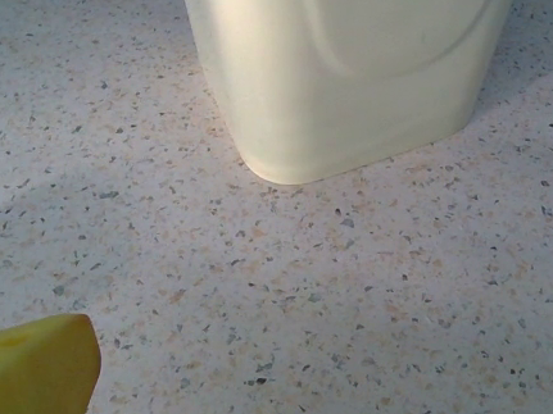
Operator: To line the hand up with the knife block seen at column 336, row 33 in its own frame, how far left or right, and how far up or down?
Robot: left 0.1 in / up 1.4 in
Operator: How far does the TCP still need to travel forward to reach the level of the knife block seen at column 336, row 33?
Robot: roughly 3.8 in
